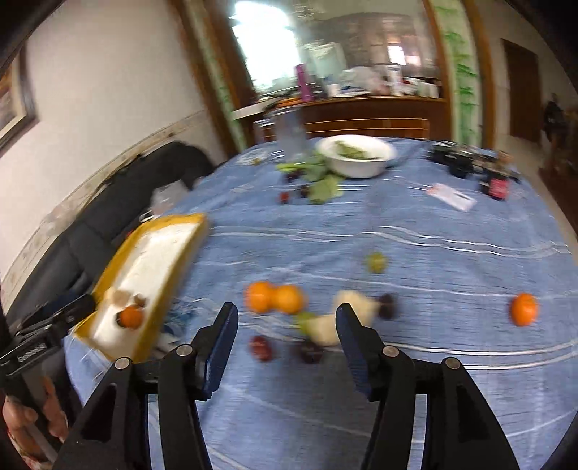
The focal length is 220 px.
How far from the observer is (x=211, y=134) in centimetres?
158.8

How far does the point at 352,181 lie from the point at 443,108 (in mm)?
842

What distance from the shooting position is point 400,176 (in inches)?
14.73

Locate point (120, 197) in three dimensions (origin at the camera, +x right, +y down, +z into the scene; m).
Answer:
(-0.890, -0.282, 0.933)

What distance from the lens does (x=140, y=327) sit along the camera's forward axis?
0.874 ft

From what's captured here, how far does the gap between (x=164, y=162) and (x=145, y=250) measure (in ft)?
3.209

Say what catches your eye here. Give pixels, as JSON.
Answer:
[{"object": "lone orange", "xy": [523, 308]}]

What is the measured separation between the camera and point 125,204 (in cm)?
94.8

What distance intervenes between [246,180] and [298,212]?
0.233 m

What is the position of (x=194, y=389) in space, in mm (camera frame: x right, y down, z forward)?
(-31, 49, 61)

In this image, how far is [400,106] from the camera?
0.776 metres

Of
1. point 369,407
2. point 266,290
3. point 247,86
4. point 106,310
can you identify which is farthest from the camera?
point 247,86

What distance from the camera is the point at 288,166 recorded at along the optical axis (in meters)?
0.504

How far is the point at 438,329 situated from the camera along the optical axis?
0.167 metres

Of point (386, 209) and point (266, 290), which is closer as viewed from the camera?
point (266, 290)

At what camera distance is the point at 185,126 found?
1388 millimetres

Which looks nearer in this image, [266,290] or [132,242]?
[266,290]

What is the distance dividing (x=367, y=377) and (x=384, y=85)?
1160mm
